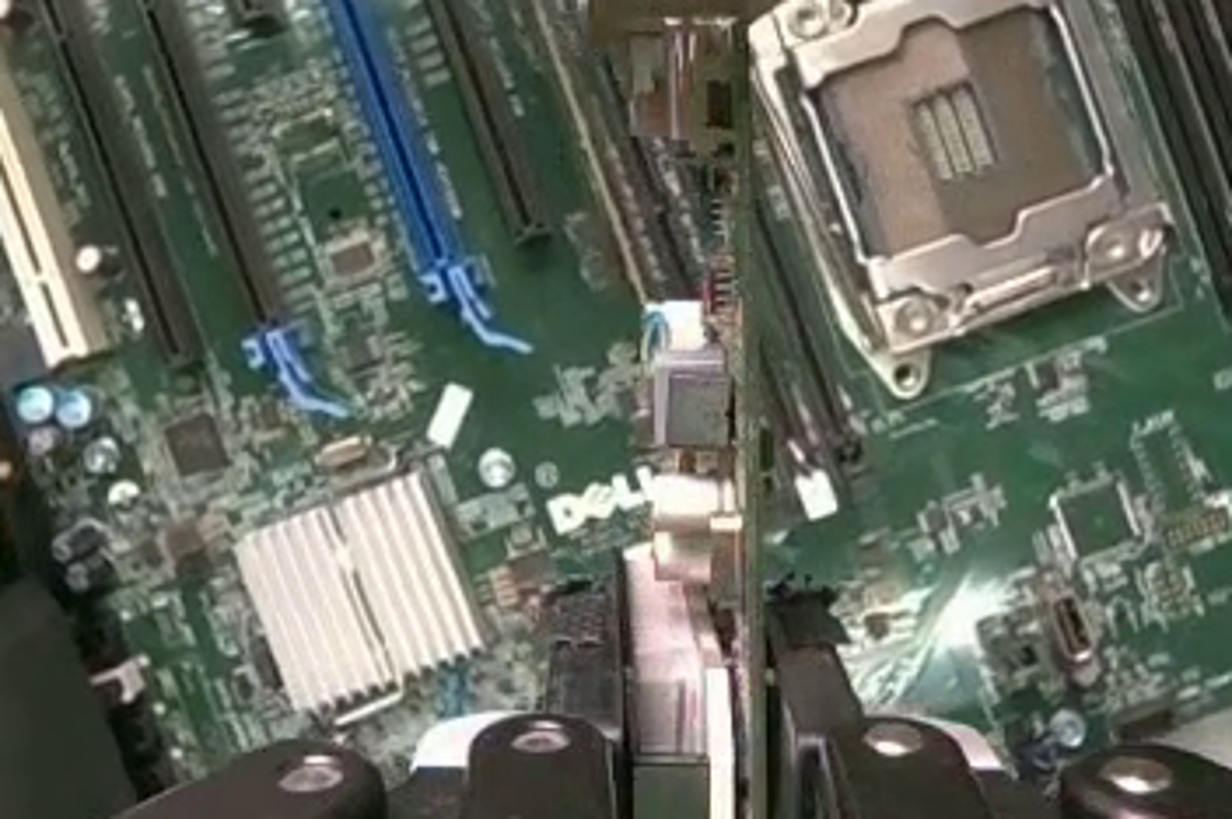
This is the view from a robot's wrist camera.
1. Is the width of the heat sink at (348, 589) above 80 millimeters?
No.
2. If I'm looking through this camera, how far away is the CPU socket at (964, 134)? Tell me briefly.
I'd say 301 millimeters.
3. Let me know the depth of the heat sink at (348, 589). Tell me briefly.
Roughly 297 millimeters.
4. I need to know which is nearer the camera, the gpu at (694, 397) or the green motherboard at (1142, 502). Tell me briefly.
Closer: the gpu
